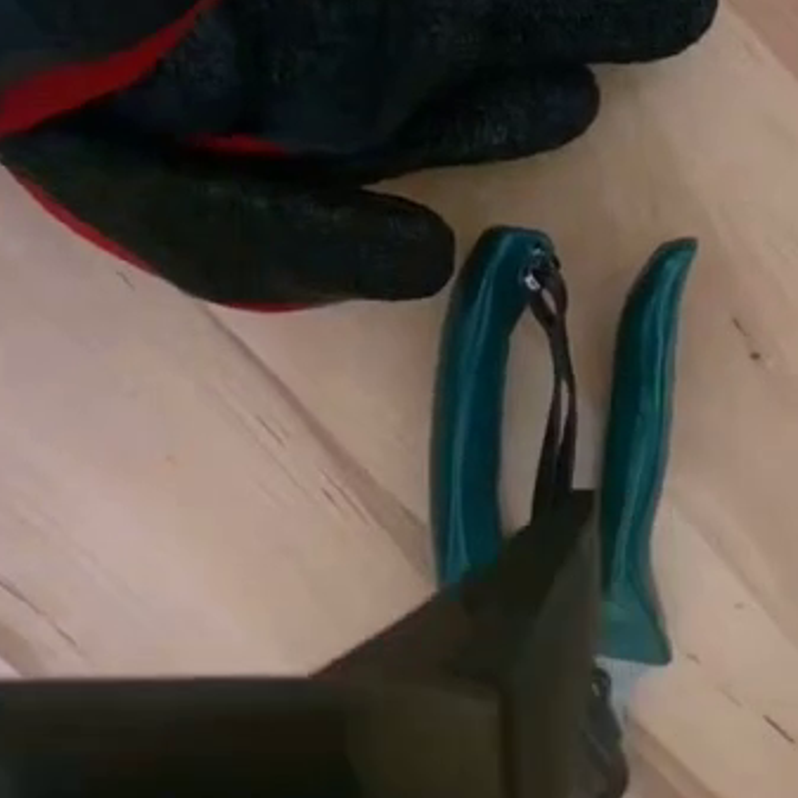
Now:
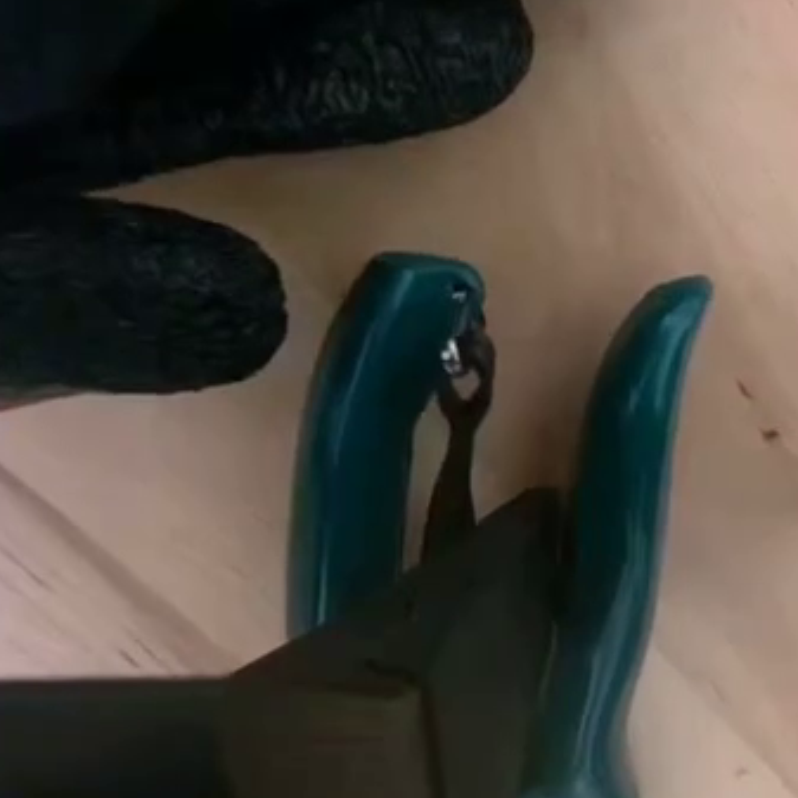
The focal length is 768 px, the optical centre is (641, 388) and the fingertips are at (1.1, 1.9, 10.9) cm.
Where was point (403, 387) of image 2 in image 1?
[505, 308]
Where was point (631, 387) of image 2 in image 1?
[645, 309]
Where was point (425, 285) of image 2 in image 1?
[517, 245]
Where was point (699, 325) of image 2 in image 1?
[688, 267]
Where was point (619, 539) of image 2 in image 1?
[637, 422]
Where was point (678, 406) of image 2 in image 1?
[676, 321]
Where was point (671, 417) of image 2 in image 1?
[671, 329]
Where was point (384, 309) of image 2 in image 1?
[493, 259]
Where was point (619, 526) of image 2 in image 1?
[636, 414]
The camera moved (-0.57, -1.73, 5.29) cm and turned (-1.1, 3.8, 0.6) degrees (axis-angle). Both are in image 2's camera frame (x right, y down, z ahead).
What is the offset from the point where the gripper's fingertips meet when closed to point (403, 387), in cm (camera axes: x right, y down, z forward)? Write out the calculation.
Same point in image 1: (505, 308)
Lens distortion: small
With the camera's turn undone = (505, 308) rotated by (1.1, -3.8, -0.6) degrees = (450, 294)
Parallax in y = 294 - 387 = -93 px
Pixels from centre = 294 - 388 = -94 px
Depth = (focal length * move down - pixels from centre * move ahead) / parallax = (768 * (-1.73) - (-94) * 5.29) / (-93) = (-1328.64 - (-497.26)) / (-93) = -831.38 / (-93) = 8.9 cm
Right of the camera = (x - centre x) * depth / focal length = (403 - 641) * 8.9 / 768 = -2.8 cm
Down from the camera = (y - centre y) * depth / focal length = (387 - 388) * 8.9 / 768 = 0.0 cm
From the fingertips = (right, down, depth) - fingertips = (-2.8, 0.0, 8.9) - (1.1, 1.9, 10.9) = (-3.9, -1.9, -2.0) cm
If I closed now, would that point be between the fingertips? no
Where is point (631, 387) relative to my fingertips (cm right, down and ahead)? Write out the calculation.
Same point in image 1: (645, 309)
Lens distortion: small
With the camera's turn undone = (645, 309) rotated by (1.1, -3.8, -0.6) degrees = (593, 294)
Parallax in y = 294 - 387 = -93 px
Pixels from centre = 294 - 388 = -94 px
Depth = (focal length * move down - pixels from centre * move ahead) / parallax = (768 * (-1.73) - (-94) * 5.29) / (-93) = (-1328.64 - (-497.26)) / (-93) = -831.38 / (-93) = 8.9 cm
Right of the camera = (x - centre x) * depth / focal length = (631 - 641) * 8.9 / 768 = -0.1 cm
Down from the camera = (y - centre y) * depth / focal length = (387 - 388) * 8.9 / 768 = 0.0 cm
From the fingertips = (right, down, depth) - fingertips = (-0.1, 0.0, 8.9) - (1.1, 1.9, 10.9) = (-1.2, -1.9, -2.0) cm
If I closed now, would that point be between the fingertips? no
